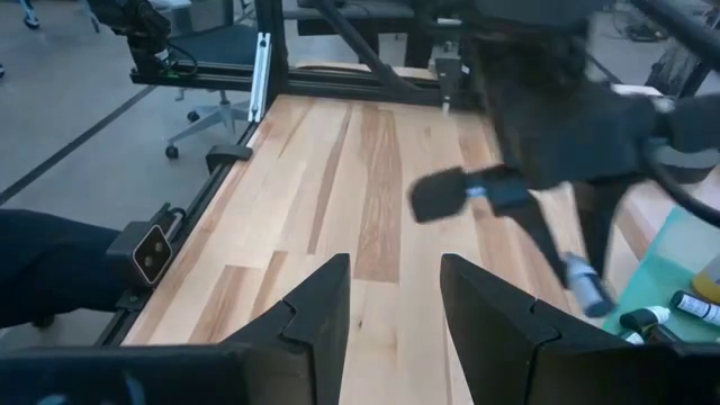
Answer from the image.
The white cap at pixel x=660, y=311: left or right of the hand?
right

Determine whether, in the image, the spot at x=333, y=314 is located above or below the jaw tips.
below

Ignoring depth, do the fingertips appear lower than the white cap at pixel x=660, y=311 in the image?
no

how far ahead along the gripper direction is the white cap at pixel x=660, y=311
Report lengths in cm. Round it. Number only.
18

